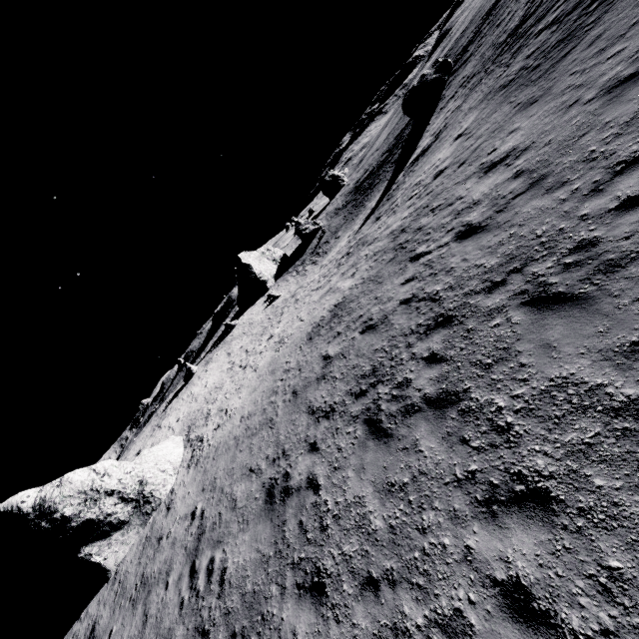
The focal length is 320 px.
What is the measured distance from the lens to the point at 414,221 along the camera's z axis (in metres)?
13.8

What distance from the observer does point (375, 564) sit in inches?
198

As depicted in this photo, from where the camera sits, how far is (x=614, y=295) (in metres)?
4.44

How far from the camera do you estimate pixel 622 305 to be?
4.27 meters

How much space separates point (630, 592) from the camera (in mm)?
2803

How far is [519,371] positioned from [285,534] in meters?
6.20

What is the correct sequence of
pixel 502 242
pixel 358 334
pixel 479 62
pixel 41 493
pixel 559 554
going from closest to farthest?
1. pixel 559 554
2. pixel 502 242
3. pixel 358 334
4. pixel 41 493
5. pixel 479 62

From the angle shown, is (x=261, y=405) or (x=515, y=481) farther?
(x=261, y=405)

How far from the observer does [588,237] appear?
17.7 ft

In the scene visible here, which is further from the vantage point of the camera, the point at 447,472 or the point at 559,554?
the point at 447,472

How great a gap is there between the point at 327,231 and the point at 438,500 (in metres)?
47.7

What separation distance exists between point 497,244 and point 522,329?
292 cm

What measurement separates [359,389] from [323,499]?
2.79 meters

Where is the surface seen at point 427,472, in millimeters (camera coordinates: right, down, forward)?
(1787, 2528, 5270)

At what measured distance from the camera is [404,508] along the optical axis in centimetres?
522

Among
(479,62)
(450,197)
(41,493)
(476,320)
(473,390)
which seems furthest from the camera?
(479,62)

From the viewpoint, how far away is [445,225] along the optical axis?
10.6 meters

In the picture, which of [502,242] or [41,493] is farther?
[41,493]

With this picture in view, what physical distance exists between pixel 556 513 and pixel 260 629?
604 cm

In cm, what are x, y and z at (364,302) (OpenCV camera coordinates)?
(180, -69, 1263)

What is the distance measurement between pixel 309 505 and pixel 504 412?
4.87 metres

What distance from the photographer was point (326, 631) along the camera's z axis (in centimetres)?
502

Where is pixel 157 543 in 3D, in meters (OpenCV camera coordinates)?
(-6.81, 9.41, 13.41)
